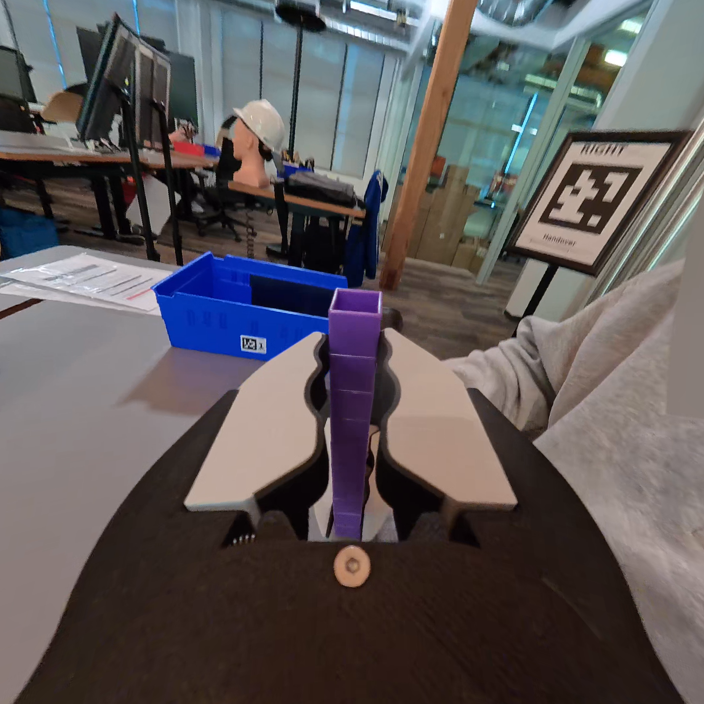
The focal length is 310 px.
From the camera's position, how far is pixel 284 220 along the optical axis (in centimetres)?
177.8

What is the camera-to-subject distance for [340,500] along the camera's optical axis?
0.623 ft

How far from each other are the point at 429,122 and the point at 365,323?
3001 mm

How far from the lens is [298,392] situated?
0.09 metres

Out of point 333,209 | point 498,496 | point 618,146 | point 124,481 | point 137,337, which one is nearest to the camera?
point 498,496

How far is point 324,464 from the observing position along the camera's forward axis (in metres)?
0.07

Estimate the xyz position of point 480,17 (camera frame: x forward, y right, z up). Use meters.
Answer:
(3.097, 1.281, 3.328)

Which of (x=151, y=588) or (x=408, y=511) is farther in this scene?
(x=408, y=511)

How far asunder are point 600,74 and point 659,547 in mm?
4690

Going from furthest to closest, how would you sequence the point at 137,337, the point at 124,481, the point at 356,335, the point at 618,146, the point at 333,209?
1. the point at 333,209
2. the point at 618,146
3. the point at 137,337
4. the point at 124,481
5. the point at 356,335

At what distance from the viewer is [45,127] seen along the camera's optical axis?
3.93 meters

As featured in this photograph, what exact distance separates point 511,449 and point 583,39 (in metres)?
4.47

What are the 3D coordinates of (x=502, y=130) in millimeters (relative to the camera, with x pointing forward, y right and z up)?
(4522, 2210, 3251)

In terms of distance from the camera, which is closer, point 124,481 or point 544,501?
point 544,501

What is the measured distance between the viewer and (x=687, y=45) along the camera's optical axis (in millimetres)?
2014

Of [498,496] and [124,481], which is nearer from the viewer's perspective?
[498,496]

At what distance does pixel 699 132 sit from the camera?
2.08m

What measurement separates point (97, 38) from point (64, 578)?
700.4 centimetres

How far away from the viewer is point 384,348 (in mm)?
122

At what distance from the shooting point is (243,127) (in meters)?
1.59

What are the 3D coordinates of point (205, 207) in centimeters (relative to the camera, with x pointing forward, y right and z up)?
(417.0, -195.6, 192.1)

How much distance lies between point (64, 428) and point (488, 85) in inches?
233.94

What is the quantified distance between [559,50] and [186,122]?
4622 millimetres
